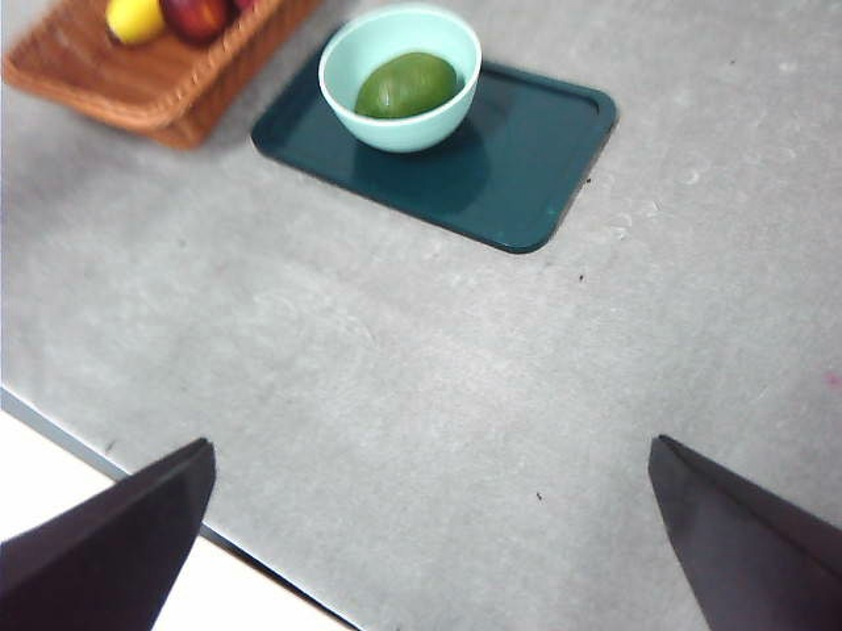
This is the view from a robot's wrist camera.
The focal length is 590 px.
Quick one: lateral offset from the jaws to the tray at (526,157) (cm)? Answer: Just about 7.3 cm to the right.
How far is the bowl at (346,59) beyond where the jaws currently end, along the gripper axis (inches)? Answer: Something like 15.3 in.
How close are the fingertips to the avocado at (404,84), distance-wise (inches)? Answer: About 14.4 in.
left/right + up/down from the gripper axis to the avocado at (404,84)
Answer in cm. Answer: It's 2.0 cm to the left and 7.1 cm up.
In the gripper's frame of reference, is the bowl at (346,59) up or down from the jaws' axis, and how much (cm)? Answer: For the arm to point straight at the bowl at (346,59), its up/down shift in the gripper frame is 8.9 cm up.
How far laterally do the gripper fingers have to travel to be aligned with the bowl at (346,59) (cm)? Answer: My estimate is 6.5 cm to the left.
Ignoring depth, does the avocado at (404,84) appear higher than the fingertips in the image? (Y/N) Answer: Y.
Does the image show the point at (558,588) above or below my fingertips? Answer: In the image, the point at (558,588) is below the fingertips.
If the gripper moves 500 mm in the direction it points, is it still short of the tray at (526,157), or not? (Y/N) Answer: N
